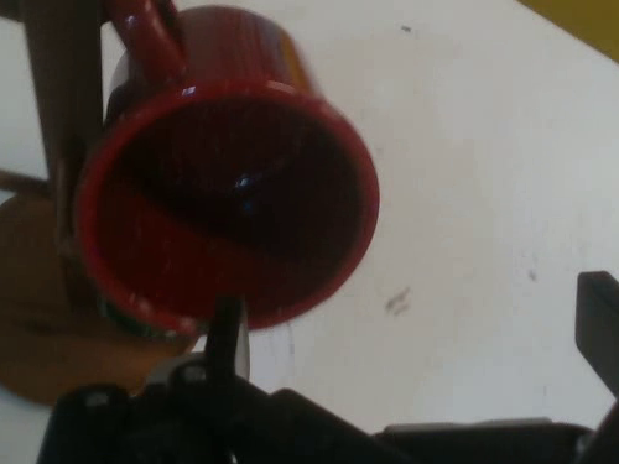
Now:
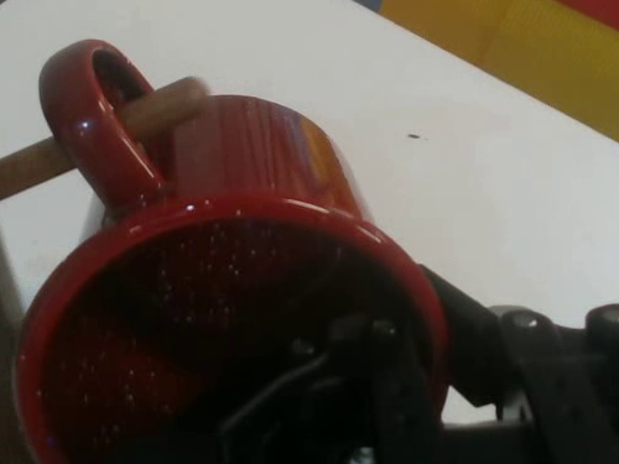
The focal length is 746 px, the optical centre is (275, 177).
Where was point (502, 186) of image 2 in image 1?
[481, 77]
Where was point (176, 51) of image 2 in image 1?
out of view
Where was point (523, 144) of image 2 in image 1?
[503, 41]
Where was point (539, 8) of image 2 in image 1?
out of view
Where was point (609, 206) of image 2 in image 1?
[573, 99]
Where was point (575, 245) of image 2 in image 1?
[540, 131]
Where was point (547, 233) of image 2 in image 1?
[518, 119]
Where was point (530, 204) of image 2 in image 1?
[505, 94]
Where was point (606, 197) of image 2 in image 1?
[571, 91]
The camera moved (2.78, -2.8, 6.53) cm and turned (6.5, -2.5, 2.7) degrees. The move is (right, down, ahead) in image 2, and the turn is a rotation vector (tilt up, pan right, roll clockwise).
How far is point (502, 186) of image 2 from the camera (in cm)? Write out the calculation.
Same point in image 1: (481, 77)
Lens distortion: small
With the camera's turn undone = (481, 77) rotated by (-6.5, 2.5, -2.7) degrees = (511, 151)
Parallax in y = 151 - 186 = -35 px
Pixels from centre = 151 - 177 = -26 px
Depth = (focal length · move down - pixels from centre · move ahead) / parallax = (746 · (-2.8) - (-26) · 6.53) / (-35) = (-2088.8 - (-169.78)) / (-35) = -1919.02 / (-35) = 54.8 cm
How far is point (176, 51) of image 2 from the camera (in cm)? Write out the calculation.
Same point in image 1: out of view, so can't triangulate
Depth by eye ≈ 58.9 cm
